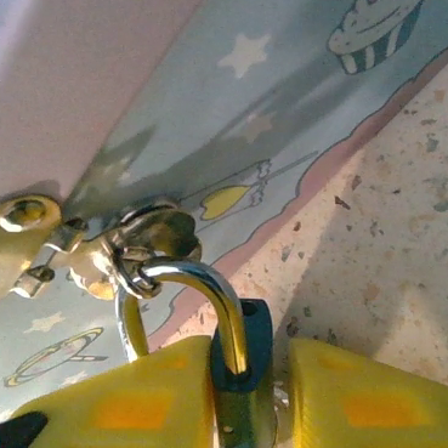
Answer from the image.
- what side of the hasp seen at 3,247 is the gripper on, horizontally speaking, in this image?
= right
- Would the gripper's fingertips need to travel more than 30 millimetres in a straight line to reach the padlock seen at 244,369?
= no
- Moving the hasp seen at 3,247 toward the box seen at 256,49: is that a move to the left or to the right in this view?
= right
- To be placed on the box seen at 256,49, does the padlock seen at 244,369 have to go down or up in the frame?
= up
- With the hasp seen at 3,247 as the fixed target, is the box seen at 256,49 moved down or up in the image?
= down
